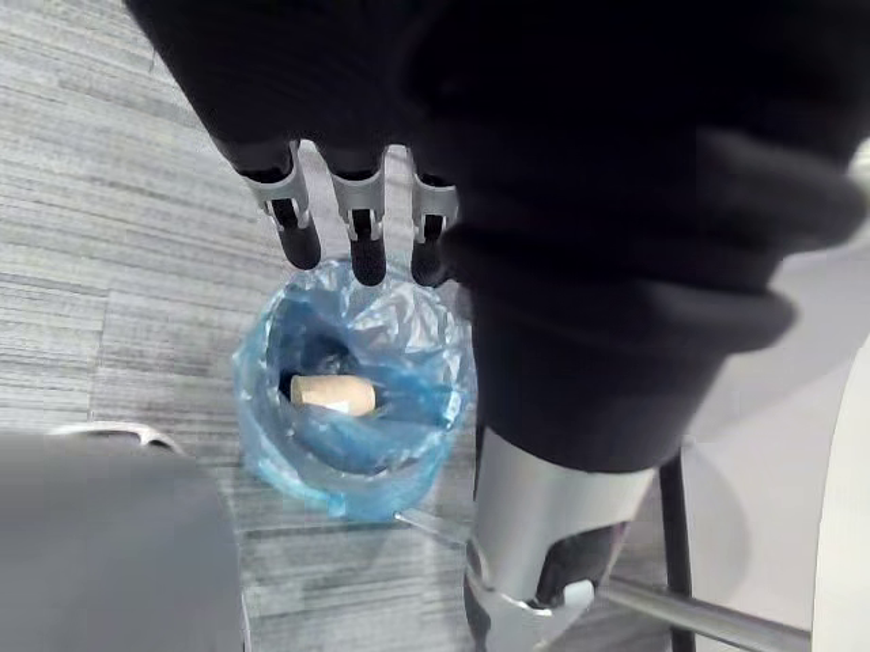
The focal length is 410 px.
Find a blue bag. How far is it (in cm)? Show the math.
Position in the image: (367, 467)
Edges: (250, 331), (451, 441)
Apparent span = √((451 − 250)² + (441 − 331)²) = 229 px
True span ≈ 21.7 cm
Distance = focal length × true span ÷ apparent span = 410 × 21.7 ÷ 229 = 38.9 cm
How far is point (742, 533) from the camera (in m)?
0.81
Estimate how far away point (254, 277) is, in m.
0.58
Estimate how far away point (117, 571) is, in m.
0.12
